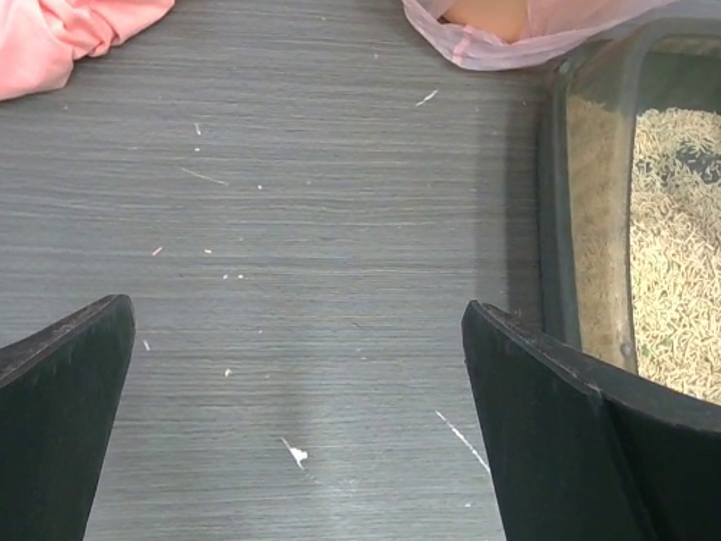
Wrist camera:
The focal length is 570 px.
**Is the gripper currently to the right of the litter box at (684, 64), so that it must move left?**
no

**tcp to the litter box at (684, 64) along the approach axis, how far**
11.7 in

